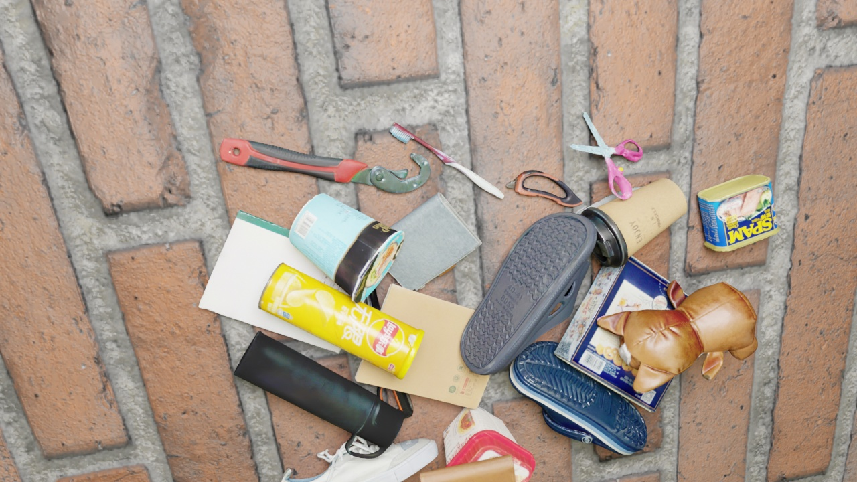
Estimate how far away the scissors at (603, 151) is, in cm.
83.9
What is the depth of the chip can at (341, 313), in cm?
81.3
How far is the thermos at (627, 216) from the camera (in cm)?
85.1
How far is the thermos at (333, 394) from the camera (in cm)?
87.0
